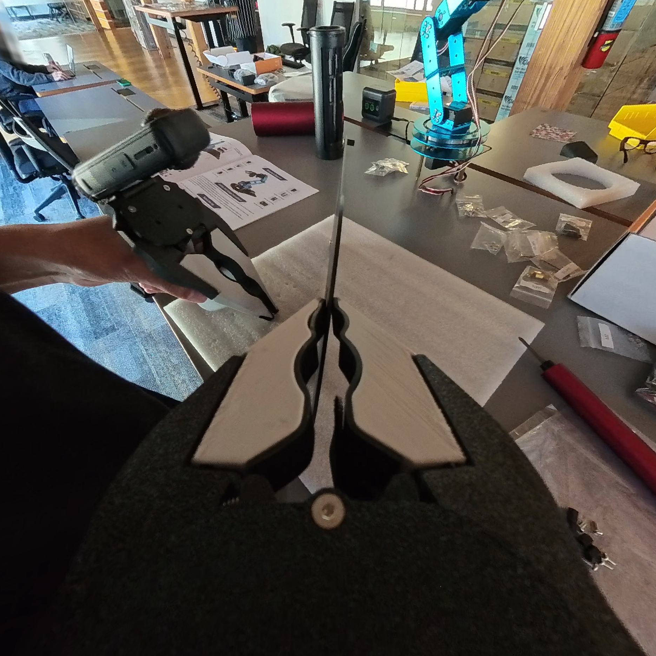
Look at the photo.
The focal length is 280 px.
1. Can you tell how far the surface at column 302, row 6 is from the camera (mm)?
approximately 4731 millimetres
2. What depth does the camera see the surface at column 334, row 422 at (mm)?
approximately 239 millimetres
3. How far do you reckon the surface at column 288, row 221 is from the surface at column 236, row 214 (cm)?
approximately 8.8 centimetres
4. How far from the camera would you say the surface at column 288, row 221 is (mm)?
approximately 438 millimetres
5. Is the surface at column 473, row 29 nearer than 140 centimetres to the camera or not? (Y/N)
N
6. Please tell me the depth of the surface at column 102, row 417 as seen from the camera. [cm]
approximately 20.0 centimetres
